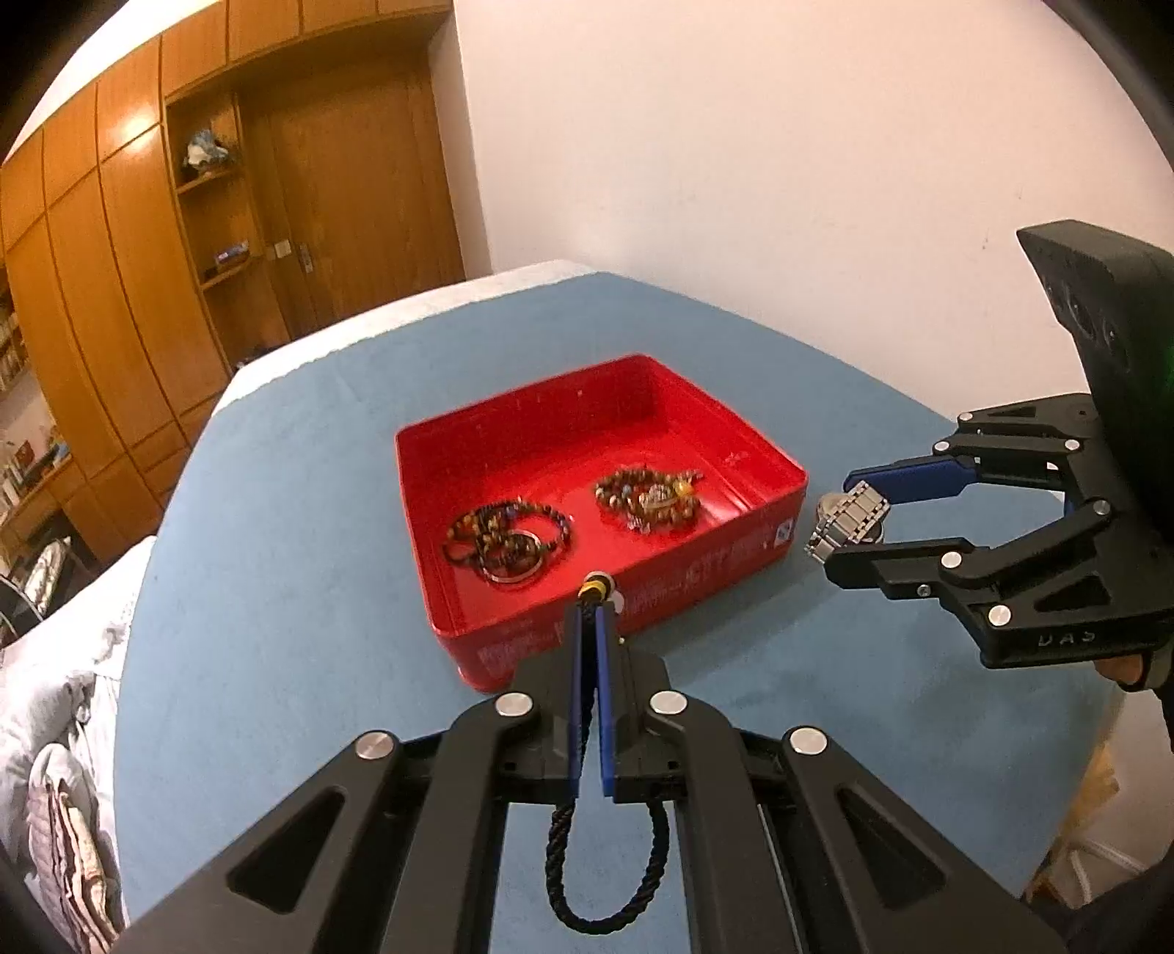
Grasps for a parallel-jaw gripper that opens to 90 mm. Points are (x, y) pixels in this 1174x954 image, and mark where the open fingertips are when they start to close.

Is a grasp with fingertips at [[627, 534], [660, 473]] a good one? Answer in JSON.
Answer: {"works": true}

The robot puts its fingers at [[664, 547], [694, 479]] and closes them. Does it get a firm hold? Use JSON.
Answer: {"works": false, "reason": "blocked"}

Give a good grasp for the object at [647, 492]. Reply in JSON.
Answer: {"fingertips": [[590, 509], [699, 493]]}

